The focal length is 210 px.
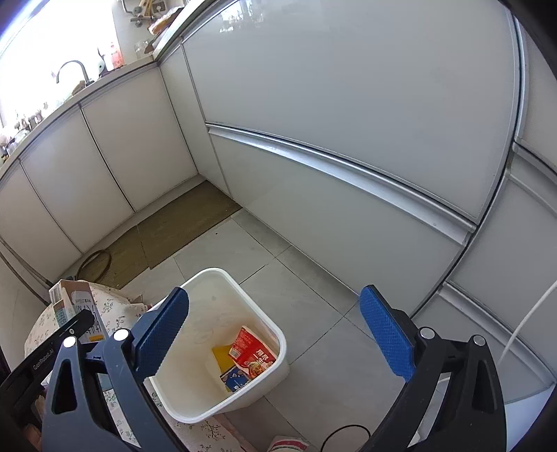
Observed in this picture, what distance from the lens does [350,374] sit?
0.420 m

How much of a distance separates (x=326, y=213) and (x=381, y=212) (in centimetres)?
13.1

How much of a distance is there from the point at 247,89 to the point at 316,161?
0.208m

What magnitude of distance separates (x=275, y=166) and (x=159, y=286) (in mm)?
620

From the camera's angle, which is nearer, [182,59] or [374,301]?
[374,301]

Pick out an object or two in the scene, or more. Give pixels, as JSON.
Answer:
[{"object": "bin", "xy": [195, 407]}]

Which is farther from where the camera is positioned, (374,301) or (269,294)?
(269,294)

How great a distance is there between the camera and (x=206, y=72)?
1.410 feet

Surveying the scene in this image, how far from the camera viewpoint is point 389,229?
293 mm

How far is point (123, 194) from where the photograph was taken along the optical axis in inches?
34.21

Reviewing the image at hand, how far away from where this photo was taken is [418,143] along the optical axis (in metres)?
0.185

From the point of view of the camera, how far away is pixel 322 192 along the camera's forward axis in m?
0.377

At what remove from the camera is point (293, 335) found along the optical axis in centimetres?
52.6

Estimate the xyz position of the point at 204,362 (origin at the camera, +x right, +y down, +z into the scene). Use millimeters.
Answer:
(-184, 348, 463)

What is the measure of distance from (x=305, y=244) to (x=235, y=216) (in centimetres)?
44.1

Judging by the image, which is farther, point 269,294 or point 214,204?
point 214,204

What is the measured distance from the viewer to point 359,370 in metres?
0.422

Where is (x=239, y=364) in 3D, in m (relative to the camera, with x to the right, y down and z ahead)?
(-0.084, 0.328, 0.443)
